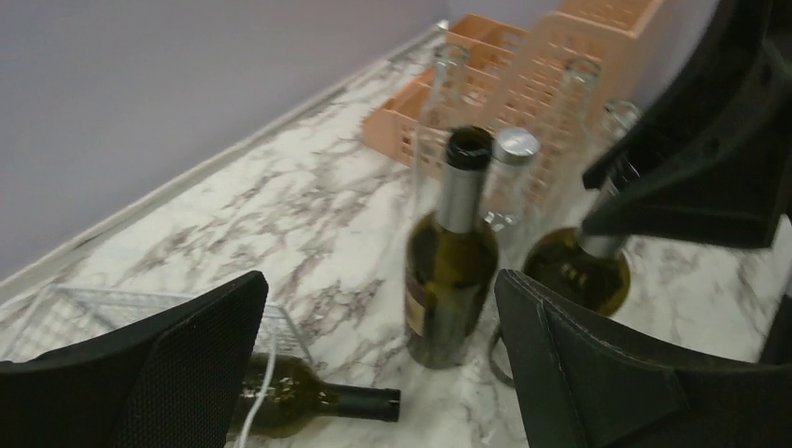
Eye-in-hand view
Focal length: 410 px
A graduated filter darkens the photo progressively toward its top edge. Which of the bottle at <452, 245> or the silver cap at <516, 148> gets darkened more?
the silver cap

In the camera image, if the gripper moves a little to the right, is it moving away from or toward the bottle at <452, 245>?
toward

